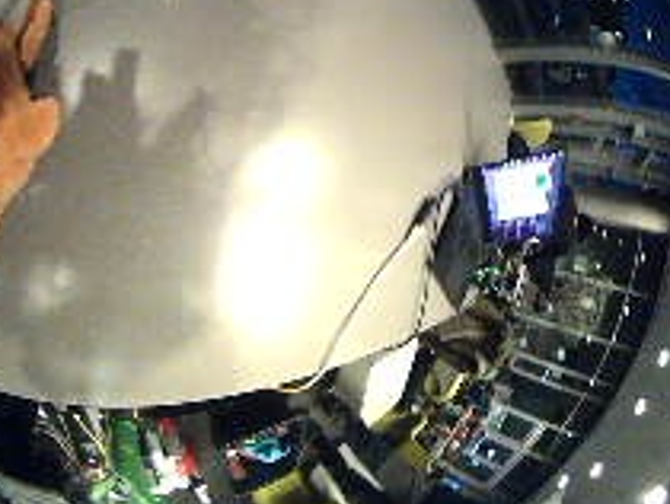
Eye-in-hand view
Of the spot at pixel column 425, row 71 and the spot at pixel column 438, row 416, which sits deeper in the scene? The spot at pixel column 438, row 416.
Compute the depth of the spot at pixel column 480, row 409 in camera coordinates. 4027 millimeters.
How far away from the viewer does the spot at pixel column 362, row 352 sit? 373 millimeters.
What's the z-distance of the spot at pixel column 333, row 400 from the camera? 1124 millimeters.
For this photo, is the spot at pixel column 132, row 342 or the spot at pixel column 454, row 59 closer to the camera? The spot at pixel column 132, row 342.
